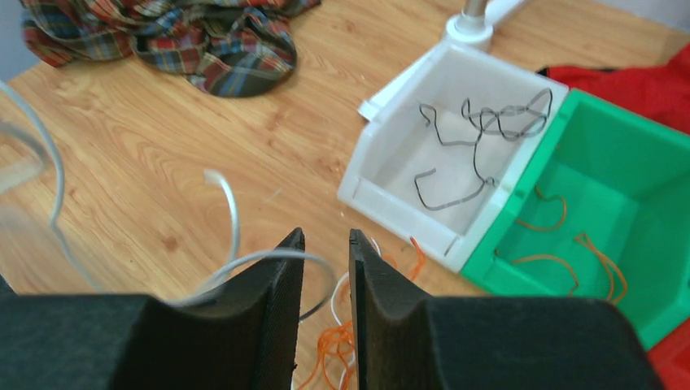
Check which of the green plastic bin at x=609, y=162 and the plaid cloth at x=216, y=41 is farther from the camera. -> plaid cloth
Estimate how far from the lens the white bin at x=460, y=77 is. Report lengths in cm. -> 34.4
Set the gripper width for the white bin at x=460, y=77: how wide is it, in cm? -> 11.8
